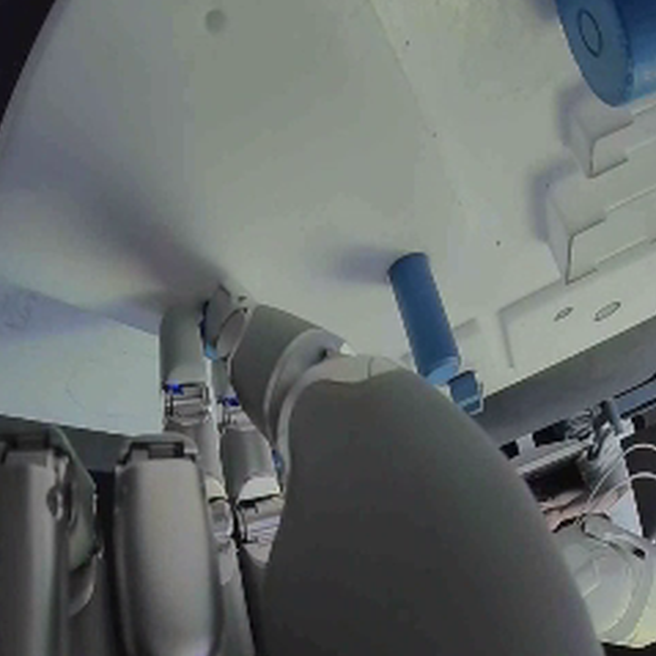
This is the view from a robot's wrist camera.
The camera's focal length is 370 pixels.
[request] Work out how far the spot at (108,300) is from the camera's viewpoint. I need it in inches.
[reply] 4.8 inches
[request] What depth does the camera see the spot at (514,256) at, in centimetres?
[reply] 17.5 centimetres
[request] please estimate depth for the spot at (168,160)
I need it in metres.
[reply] 0.093 metres
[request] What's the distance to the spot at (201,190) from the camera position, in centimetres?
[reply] 10.3 centimetres
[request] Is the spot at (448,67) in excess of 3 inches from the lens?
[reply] yes
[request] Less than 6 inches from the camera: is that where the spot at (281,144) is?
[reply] yes
